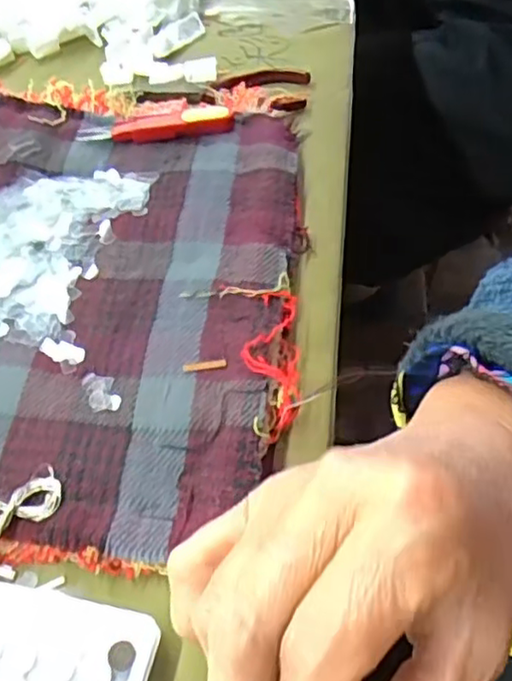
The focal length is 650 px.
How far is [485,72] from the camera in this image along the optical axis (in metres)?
0.727

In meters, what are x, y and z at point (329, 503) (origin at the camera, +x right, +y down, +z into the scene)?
(0.019, 0.042, 0.170)

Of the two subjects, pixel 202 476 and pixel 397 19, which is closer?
pixel 202 476

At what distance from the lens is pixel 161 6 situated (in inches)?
23.46

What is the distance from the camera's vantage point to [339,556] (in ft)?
0.530

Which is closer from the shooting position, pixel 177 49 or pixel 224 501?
pixel 224 501

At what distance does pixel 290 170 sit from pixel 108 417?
0.677 ft

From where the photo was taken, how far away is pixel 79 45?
0.603 m

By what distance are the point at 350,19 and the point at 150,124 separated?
10.14 inches

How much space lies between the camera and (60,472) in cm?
30.7

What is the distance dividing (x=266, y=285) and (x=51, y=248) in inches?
5.33

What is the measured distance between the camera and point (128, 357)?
13.62 inches

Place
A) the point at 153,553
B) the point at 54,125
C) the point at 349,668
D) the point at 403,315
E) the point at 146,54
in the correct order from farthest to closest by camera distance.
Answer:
the point at 403,315 → the point at 146,54 → the point at 54,125 → the point at 153,553 → the point at 349,668

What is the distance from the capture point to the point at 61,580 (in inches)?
11.53

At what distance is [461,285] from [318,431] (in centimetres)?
101.3

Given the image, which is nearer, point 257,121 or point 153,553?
point 153,553

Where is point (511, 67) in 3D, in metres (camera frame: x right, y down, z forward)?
(0.283, -0.302, 0.723)

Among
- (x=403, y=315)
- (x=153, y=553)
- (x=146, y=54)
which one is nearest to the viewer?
(x=153, y=553)

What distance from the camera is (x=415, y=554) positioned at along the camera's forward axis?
0.155 m

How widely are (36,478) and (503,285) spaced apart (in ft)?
0.759

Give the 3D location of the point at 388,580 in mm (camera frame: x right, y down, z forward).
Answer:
(30, 55, 153)

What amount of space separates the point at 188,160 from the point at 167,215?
5.7 centimetres

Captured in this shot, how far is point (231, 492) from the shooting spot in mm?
289
